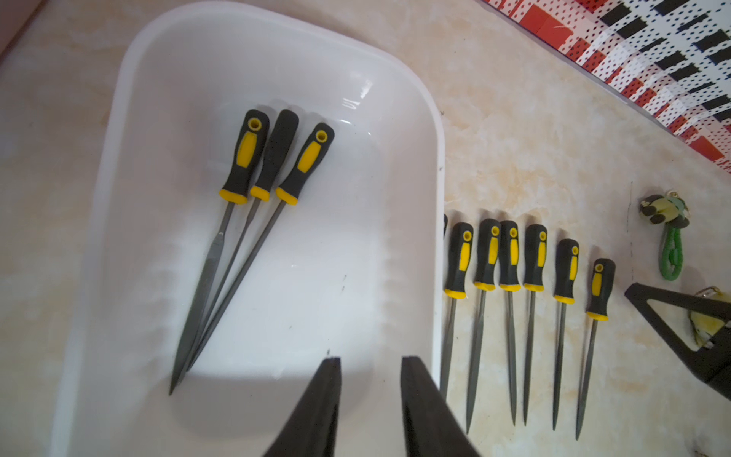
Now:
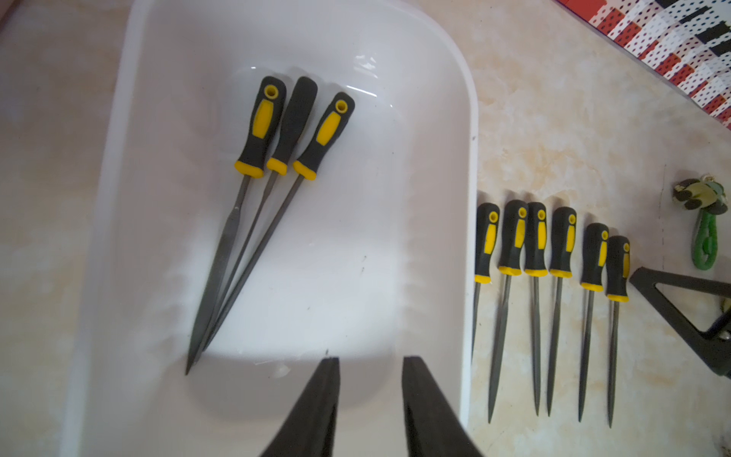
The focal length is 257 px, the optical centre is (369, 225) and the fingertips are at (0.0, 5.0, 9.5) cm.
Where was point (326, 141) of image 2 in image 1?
[307, 169]
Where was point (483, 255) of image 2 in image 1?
[458, 272]
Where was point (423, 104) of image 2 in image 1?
[397, 133]
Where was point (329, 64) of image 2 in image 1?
[310, 97]
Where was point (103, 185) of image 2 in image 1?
[93, 215]
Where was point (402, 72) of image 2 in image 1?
[377, 105]
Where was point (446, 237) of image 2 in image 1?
[418, 258]
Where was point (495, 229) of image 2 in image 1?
[470, 247]
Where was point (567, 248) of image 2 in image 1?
[539, 263]
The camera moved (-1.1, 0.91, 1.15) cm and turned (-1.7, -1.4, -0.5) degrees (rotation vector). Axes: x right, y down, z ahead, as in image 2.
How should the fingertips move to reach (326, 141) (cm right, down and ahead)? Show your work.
In image 1: (307, 169)
Lens distortion: small, but non-square pixels can throw off triangulation
Depth by eye: about 17.0 cm
Right of the camera: about -2.8 cm
Down from the camera: about -5.2 cm
Offset = (right, down, depth) - fingertips = (-2.8, -5.2, 17.0) - (0.0, 5.0, 9.5) = (-2.8, -10.2, 7.5) cm
If I closed now, would that point be between the fingertips? no
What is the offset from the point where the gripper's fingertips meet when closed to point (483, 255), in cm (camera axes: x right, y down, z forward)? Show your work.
In image 1: (458, 272)
Lens distortion: small
Corrected for the turn = (458, 272) rotated by (1.7, 1.4, 0.5) degrees = (464, 265)
Parallax in x = 464 - 483 = -19 px
Pixels from centre = 464 - 369 = 95 px
Depth = (focal length * move right - pixels from centre * move ahead) / parallax = (257 * (-1.1) - 95 * 1.15) / (-19) = (-282.7 - 109.25) / (-19) = -391.95 / (-19) = 20.6 cm
Right of the camera: about 9.2 cm
Down from the camera: about 2.2 cm
Offset = (right, down, depth) - fingertips = (9.2, 2.2, 20.6) - (0.0, 5.0, 9.5) = (9.2, -2.8, 11.1) cm
If I closed now, would that point be between the fingertips? no
